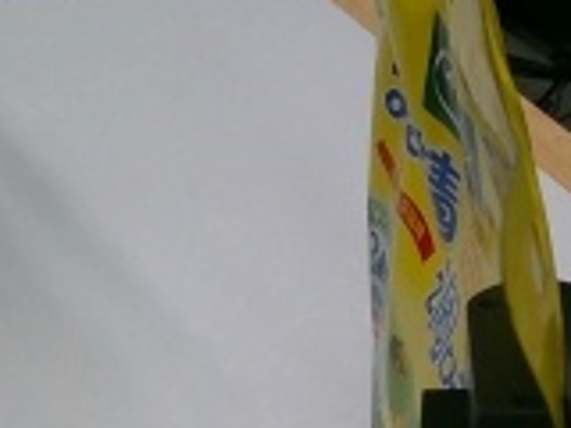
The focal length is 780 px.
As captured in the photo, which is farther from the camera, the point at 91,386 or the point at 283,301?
the point at 283,301

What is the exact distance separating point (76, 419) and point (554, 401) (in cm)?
37.1

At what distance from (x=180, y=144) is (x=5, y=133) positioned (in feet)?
0.35

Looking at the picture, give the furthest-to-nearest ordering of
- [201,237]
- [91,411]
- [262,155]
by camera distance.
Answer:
[262,155] > [201,237] > [91,411]

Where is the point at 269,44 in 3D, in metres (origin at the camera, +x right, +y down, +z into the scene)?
(-0.009, -0.134, 0.652)

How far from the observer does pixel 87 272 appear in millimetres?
481

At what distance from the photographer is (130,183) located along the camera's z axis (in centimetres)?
53.3

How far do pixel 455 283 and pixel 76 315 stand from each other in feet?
1.22

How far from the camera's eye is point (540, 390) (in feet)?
0.25

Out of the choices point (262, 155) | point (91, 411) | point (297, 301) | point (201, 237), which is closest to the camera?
point (91, 411)

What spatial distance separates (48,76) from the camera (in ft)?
1.99

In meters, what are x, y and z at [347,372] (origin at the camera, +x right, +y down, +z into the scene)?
(0.035, 0.088, 0.432)

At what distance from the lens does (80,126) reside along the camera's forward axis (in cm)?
57.3

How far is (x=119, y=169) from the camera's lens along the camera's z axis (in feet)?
1.78

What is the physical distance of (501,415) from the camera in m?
0.07

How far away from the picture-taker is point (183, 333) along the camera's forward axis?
45.1 cm

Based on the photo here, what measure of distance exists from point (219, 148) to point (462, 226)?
458 millimetres

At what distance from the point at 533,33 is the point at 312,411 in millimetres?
1651

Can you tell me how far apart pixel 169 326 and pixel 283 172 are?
0.14 metres

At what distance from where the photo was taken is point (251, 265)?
0.49 metres

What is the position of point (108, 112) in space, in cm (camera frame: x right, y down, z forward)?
(-11.6, -6.8, 58.4)

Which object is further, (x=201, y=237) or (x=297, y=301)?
(x=201, y=237)
